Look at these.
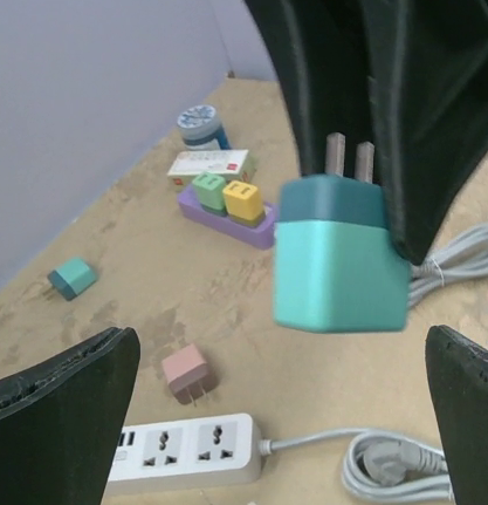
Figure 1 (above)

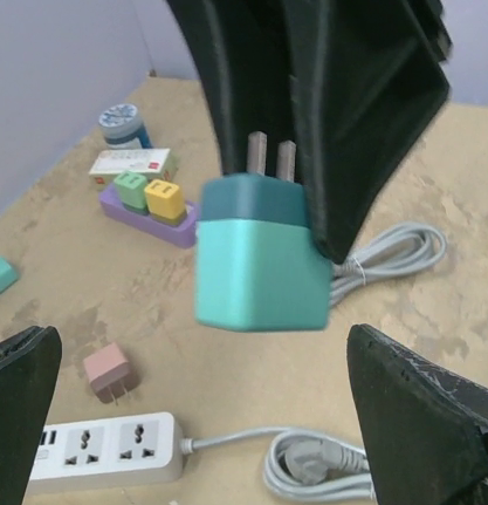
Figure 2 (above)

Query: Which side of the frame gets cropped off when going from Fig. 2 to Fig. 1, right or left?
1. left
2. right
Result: 2. right
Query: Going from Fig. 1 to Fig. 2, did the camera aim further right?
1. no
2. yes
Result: 2. yes
